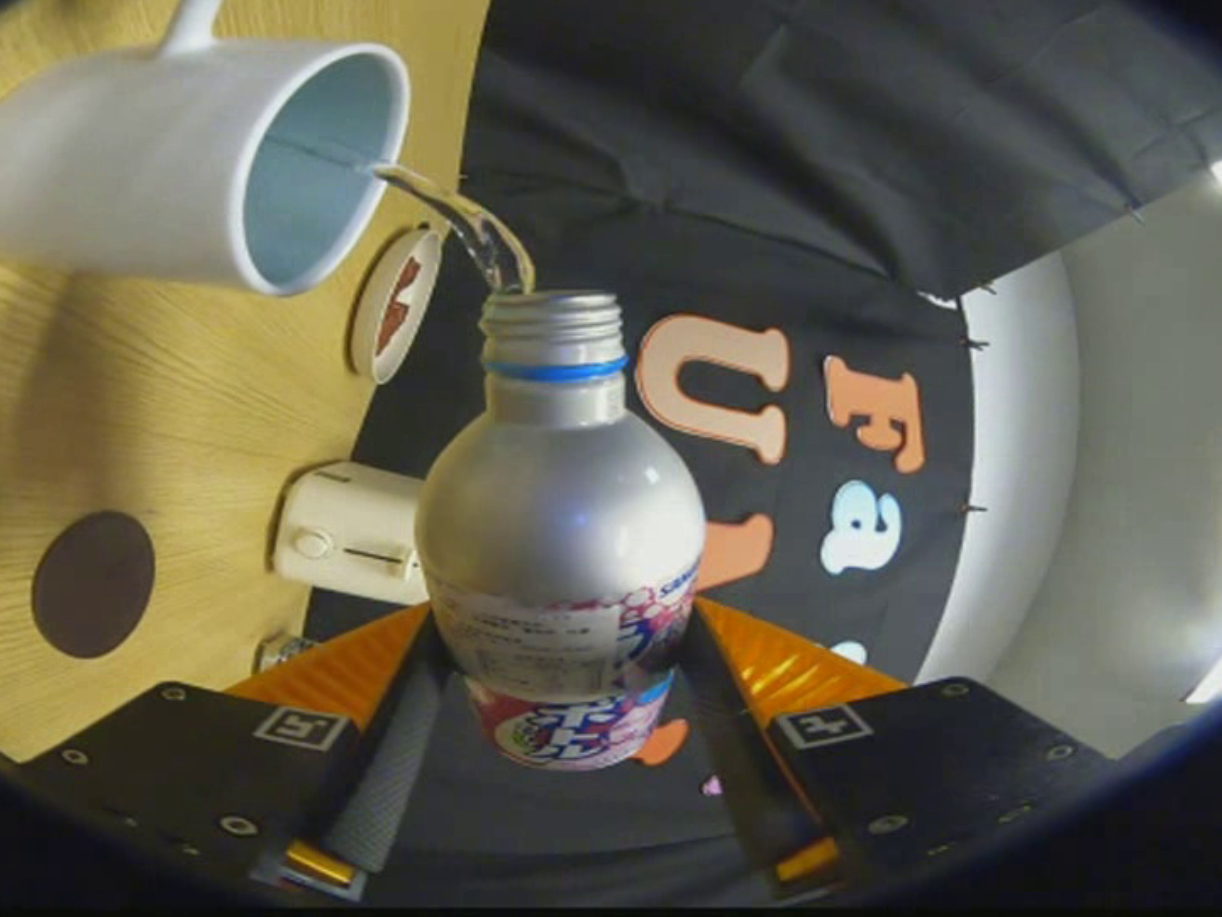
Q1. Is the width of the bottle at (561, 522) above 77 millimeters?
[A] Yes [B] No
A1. B

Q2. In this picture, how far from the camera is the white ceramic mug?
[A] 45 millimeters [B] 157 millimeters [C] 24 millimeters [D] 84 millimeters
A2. D

